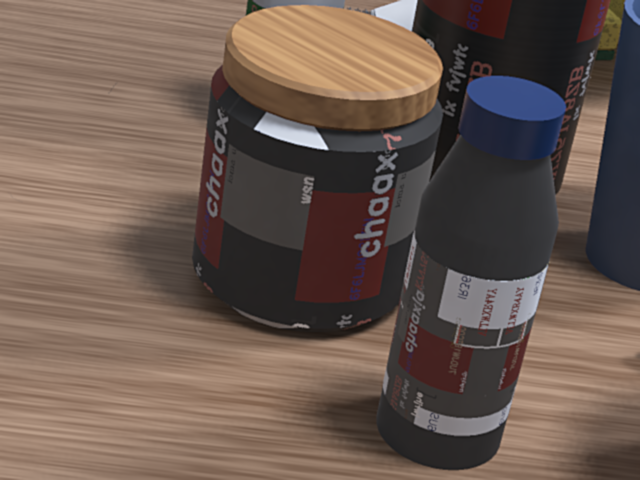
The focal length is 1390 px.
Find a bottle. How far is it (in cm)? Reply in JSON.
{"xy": [474, 279], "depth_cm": 42.2}
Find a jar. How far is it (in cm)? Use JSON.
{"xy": [315, 166], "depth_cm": 47.5}
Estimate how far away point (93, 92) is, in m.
0.664
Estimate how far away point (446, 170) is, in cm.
42.3
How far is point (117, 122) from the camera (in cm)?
64.1
